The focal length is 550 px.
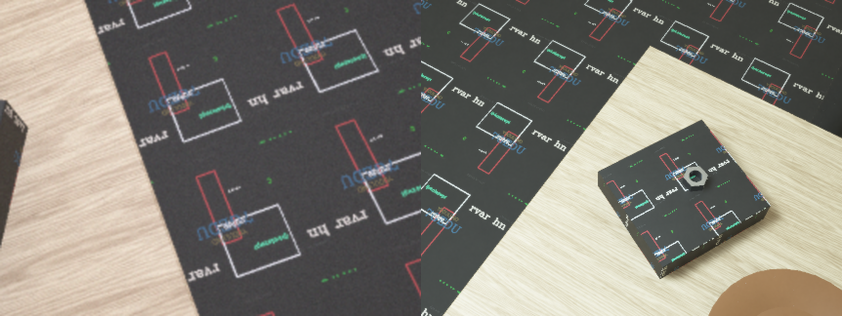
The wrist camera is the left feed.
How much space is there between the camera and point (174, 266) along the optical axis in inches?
14.57

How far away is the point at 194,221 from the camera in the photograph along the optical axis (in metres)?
1.000

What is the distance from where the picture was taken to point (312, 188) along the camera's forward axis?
1.020 m

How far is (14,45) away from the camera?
1.428ft

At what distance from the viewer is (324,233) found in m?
0.990

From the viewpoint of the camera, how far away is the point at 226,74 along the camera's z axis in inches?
43.55
